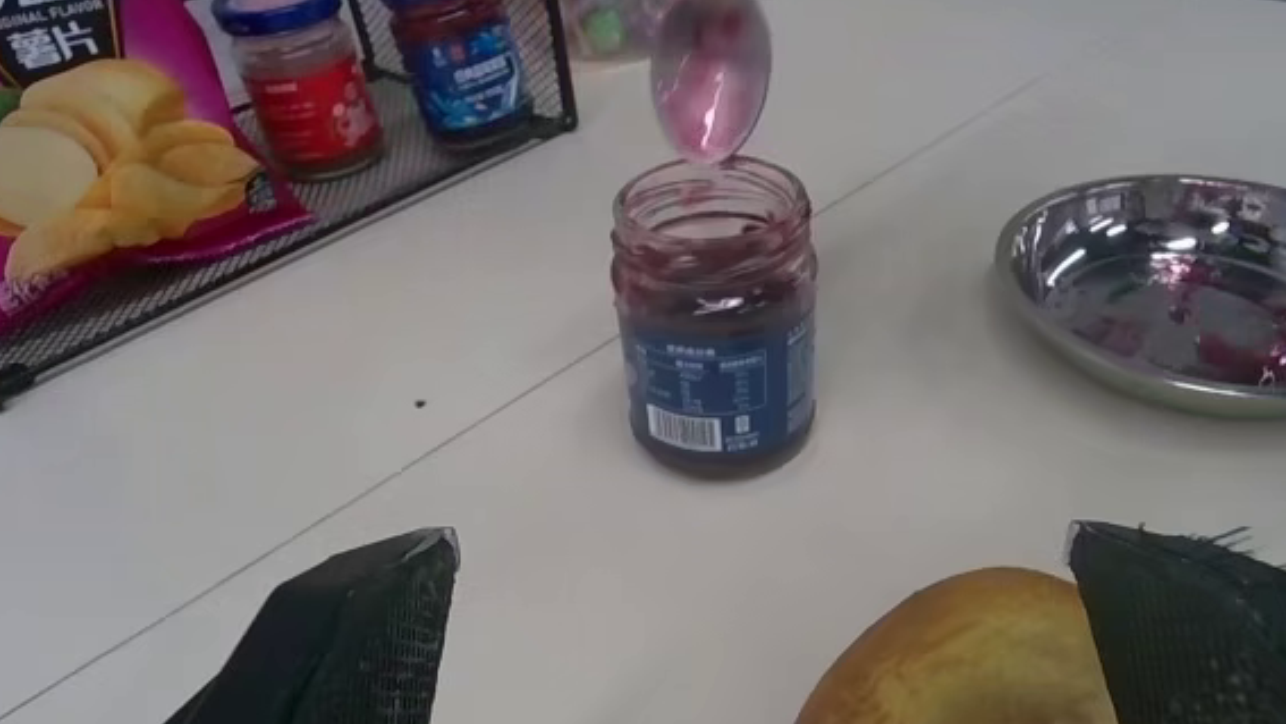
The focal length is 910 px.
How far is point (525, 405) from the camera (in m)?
0.309
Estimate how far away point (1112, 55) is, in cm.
51.2
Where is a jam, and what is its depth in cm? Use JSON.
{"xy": [715, 314], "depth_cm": 23.1}
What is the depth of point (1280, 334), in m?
0.294
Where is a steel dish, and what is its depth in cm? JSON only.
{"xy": [1219, 293], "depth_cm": 31.2}
